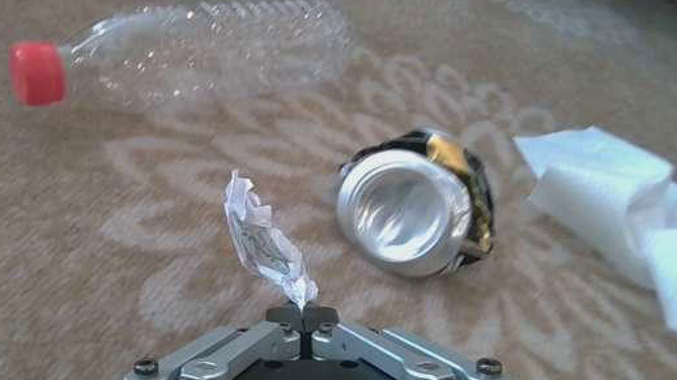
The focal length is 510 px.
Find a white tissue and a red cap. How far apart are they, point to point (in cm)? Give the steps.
White tissue: pixel (603, 187), depth ≈ 32.6 cm
Red cap: pixel (37, 73), depth ≈ 25.2 cm
Difference across the image ≈ 33.3 cm
Depth difference = 32.6 − 25.2 = 7.4 cm
Total distance = √(difference across the image² + depth difference²) = √(33.3² + 7.4²) = 34.1 cm
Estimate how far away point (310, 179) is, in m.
0.309
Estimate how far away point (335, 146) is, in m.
0.341
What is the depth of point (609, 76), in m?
0.608
